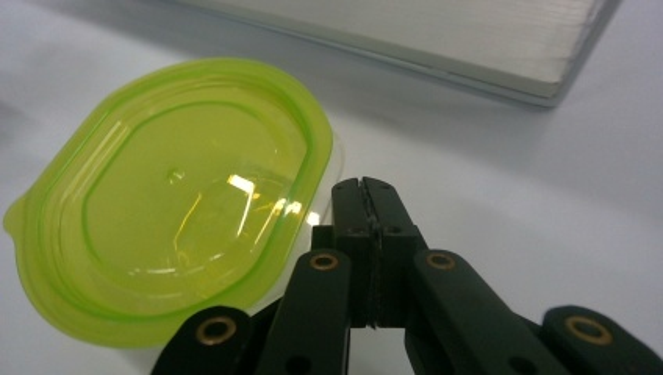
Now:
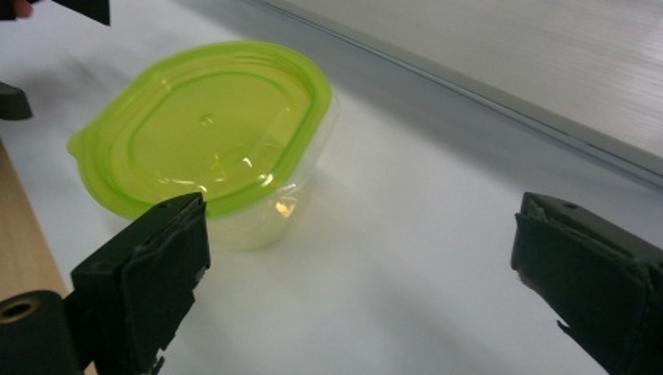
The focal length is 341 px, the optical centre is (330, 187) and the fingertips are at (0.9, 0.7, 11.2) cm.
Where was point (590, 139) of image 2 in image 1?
[451, 68]
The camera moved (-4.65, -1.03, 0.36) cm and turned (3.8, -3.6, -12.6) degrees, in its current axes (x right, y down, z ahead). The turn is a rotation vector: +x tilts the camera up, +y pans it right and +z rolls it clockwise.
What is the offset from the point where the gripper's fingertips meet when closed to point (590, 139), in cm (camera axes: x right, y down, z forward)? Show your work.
Match in image 1: (451, 68)
Lens distortion: small
Corrected for the turn = (451, 68) rotated by (-3.8, 3.6, 12.6) degrees = (494, 121)
Shift in x = 494 - 590 = -96 px
Pixels from centre = 494 - 330 = 164 px
Depth = (focal length * move right - pixels from centre * move ahead) / shift = (341 * (-4.65) - 164 * 0.36) / (-96) = (-1585.65 - 59.04) / (-96) = -1644.69 / (-96) = 17.1 cm
Right of the camera = (x - centre x) * depth / focal length = (590 - 330) * 17.1 / 341 = 13.0 cm
Down from the camera = (y - centre y) * depth / focal length = (139 - 187) * 17.1 / 341 = -2.4 cm
From the fingertips = (right, down, depth) - fingertips = (13.0, -2.4, 17.1) - (0.9, 0.7, 11.2) = (12.1, -3.1, 5.9) cm
Between the fingers? no
